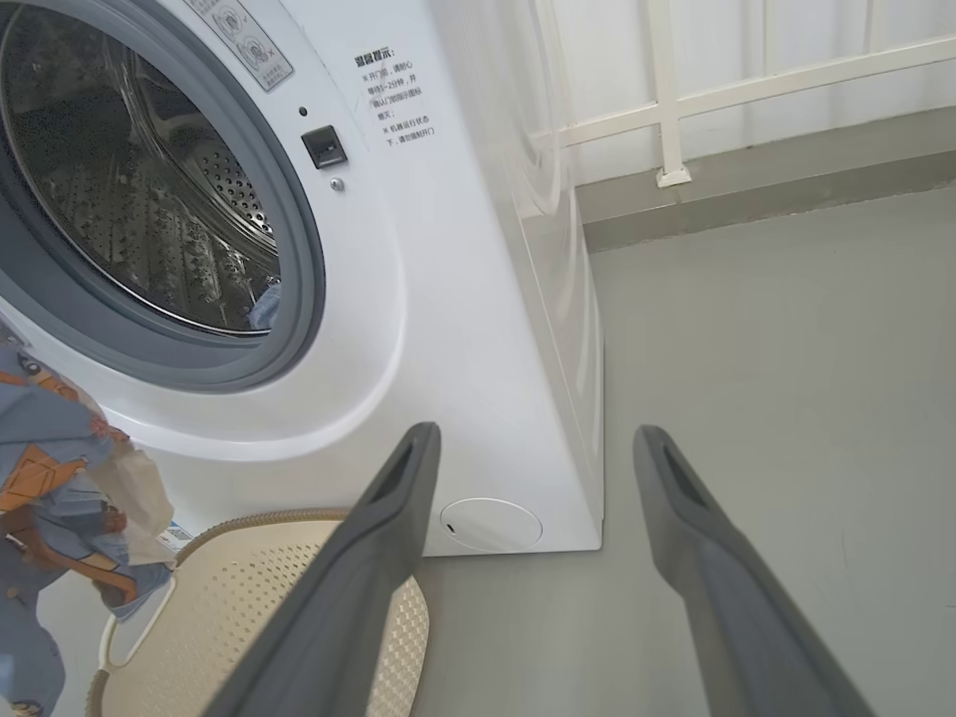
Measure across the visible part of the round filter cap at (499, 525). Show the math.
Physical size ~ 10.7 cm
Opposite edges: (442, 525), (541, 525)
Size in pixels = 541 - 442 = 99 px
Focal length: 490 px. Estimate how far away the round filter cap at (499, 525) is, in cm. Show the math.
Depth = focal length * physical size / size in pixels = 490 * 10.7 / 99 = 53.0 cm
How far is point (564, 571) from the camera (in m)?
0.53
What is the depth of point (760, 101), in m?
0.99
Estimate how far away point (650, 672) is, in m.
0.43
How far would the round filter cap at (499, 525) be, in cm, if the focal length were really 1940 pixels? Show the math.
Depth = focal length * physical size / size in pixels = 1940 * 10.7 / 99 = 209.7 cm
